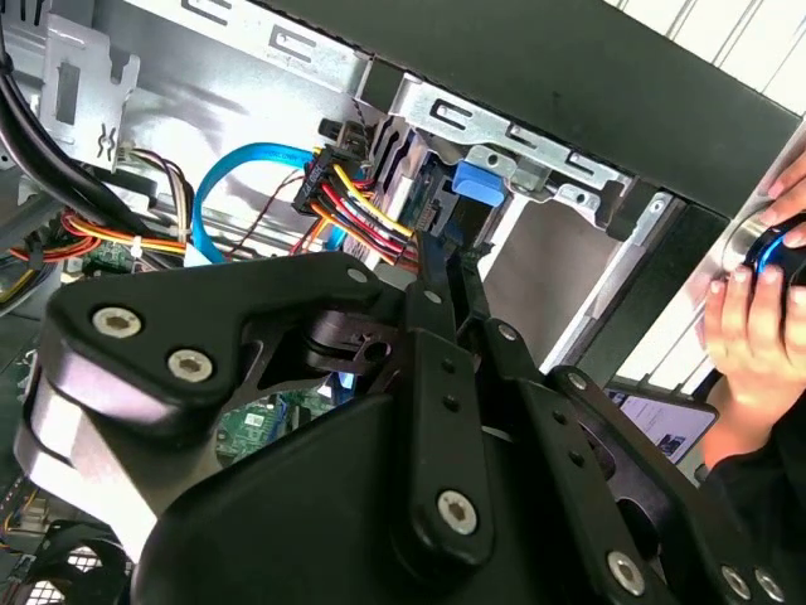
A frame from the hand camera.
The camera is thirty-two centimetres above the table.
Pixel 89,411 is twenty-six centimetres above the table.
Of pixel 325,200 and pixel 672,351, pixel 672,351 is lower.
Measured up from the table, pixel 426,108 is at seventeen centimetres.
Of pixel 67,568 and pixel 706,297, pixel 67,568 is higher.
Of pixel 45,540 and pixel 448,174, pixel 45,540 is lower.
